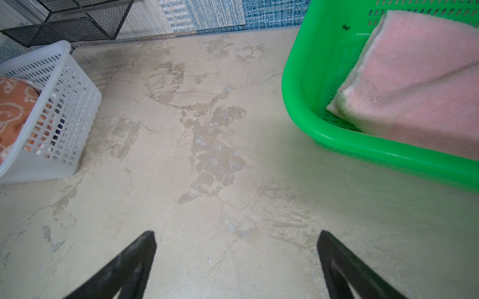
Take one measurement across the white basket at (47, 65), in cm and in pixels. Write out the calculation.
Physical size ≈ 24.6 cm
Opposite edges: (50, 44), (50, 179)
Apparent size = 179 - 44 = 135 px
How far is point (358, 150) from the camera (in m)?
0.128
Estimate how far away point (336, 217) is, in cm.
19.6
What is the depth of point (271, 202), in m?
0.221
